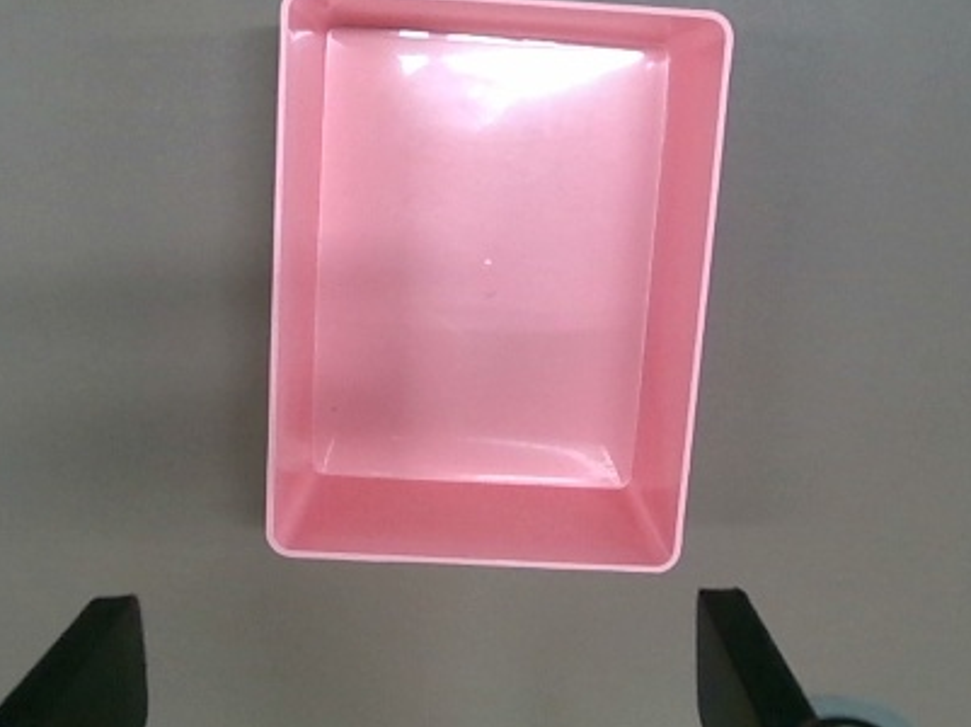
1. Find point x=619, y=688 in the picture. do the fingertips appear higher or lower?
higher
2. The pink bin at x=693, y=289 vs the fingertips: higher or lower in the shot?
higher
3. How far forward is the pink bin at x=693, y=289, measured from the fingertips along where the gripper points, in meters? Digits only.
0.372
